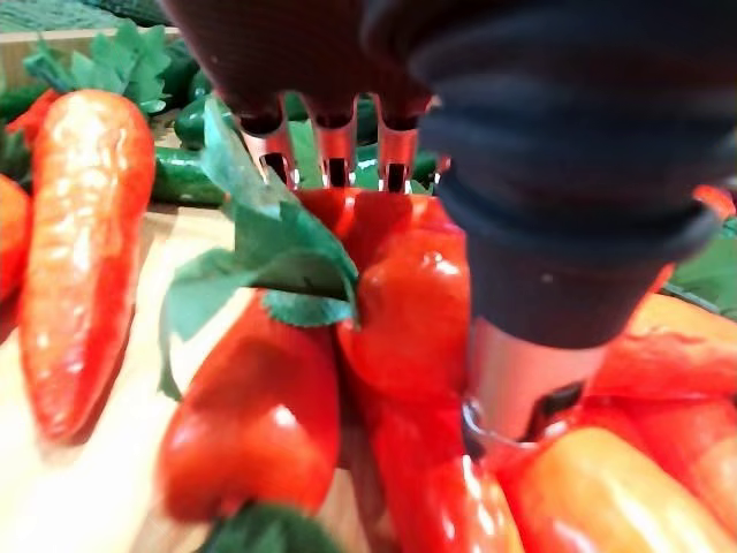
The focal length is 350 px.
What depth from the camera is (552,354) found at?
65 mm

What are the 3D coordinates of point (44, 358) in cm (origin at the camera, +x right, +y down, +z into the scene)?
(-10.3, 2.2, 10.6)

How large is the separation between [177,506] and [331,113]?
116 millimetres

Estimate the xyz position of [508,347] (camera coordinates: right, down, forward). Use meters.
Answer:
(0.025, 0.012, 0.067)

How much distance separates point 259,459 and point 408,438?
4.1 centimetres

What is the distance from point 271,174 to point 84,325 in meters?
0.078

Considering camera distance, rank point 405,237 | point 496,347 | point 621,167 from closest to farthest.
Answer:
1. point 621,167
2. point 496,347
3. point 405,237

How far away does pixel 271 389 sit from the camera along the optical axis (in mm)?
100

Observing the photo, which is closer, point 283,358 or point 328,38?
point 328,38

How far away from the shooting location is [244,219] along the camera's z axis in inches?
3.95

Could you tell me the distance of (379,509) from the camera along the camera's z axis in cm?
10.4

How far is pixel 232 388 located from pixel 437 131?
3.44 inches

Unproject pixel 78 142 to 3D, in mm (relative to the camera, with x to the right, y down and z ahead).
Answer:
(-120, -57, 139)

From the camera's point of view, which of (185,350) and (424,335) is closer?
(424,335)

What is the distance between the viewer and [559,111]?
0.043 metres

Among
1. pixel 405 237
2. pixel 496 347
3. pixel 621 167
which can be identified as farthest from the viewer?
pixel 405 237

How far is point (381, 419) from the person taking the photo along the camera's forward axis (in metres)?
0.109

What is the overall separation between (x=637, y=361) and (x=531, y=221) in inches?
3.38

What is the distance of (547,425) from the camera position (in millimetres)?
81

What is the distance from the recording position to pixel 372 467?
0.110 metres

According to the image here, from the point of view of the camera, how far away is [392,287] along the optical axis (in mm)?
93

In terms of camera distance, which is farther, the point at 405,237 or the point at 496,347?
the point at 405,237
